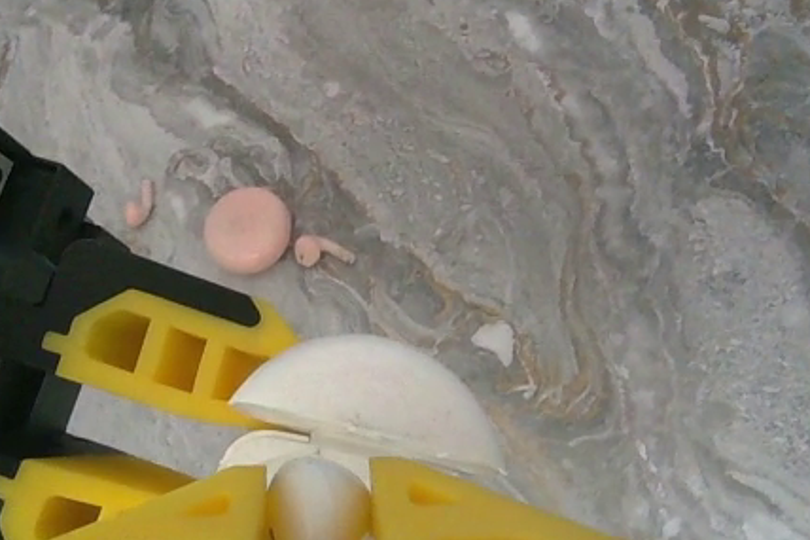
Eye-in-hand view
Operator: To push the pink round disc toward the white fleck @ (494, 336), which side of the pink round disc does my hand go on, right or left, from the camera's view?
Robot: left
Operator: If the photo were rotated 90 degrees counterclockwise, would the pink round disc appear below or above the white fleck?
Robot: below
